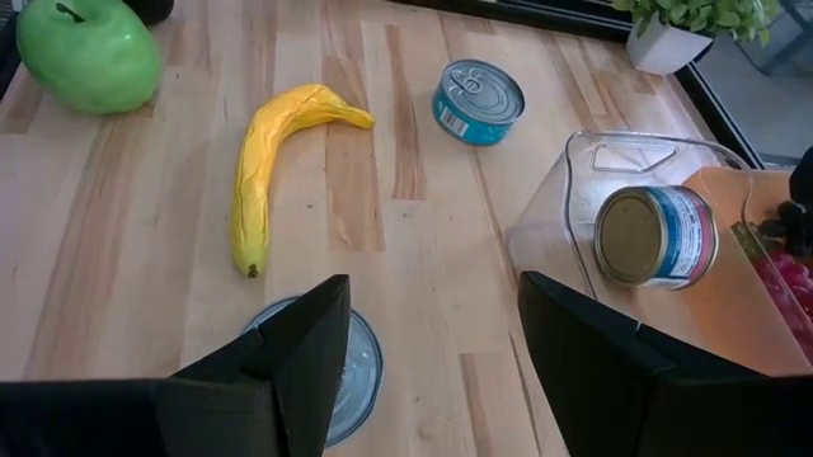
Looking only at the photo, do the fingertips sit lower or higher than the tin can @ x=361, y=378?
Higher

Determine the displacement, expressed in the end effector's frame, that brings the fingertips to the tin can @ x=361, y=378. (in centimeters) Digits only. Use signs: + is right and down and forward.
(-3.5, 10.9, 9.4)

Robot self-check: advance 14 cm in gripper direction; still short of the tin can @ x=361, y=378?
No

